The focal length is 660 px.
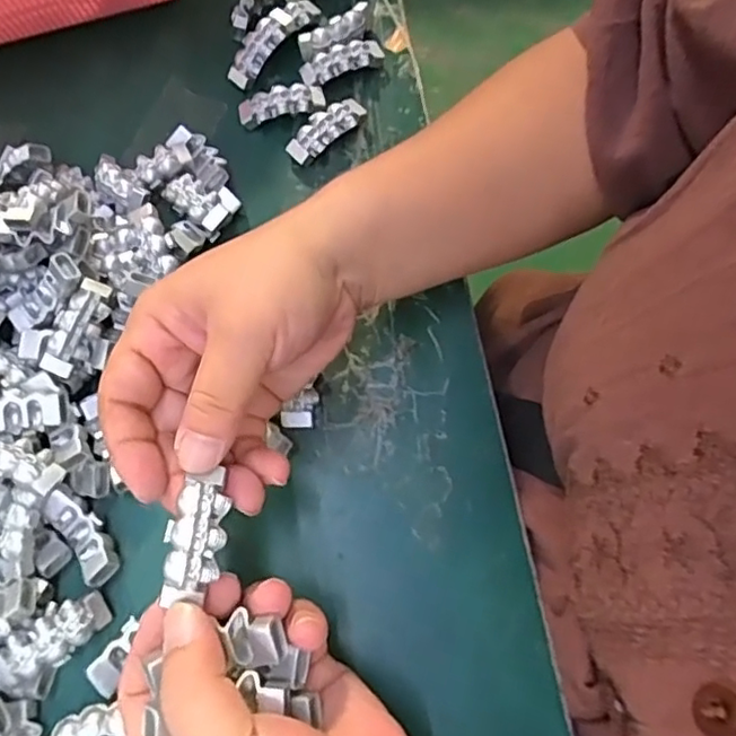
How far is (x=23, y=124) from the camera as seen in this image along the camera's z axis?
37.0 centimetres

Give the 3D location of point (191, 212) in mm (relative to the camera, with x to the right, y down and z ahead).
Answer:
(-92, -81, 331)

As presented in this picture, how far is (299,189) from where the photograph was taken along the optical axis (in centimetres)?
35.4

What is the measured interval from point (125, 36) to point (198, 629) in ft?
1.17

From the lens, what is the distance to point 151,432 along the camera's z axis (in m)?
0.24

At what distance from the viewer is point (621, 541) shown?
0.712 feet

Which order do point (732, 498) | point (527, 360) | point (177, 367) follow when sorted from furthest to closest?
point (527, 360)
point (177, 367)
point (732, 498)

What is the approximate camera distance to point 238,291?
0.749ft

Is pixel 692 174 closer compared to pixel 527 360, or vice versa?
pixel 692 174

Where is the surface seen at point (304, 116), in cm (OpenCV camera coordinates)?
(-3.6, -14.2, 36.0)

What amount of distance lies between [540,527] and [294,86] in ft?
0.85

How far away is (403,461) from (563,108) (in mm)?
174

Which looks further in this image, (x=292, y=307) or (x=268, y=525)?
(x=268, y=525)

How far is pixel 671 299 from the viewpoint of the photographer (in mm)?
214

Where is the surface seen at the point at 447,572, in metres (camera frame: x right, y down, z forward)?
(0.033, 0.087, 0.296)

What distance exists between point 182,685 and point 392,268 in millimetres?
173

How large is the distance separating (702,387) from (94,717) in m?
0.25

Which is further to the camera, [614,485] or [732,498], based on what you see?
[614,485]

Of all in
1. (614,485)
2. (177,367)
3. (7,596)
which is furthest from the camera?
(7,596)

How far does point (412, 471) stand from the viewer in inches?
12.21

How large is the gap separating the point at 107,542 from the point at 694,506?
0.23 meters

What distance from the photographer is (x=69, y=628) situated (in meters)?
0.27

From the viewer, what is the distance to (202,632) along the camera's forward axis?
218 mm
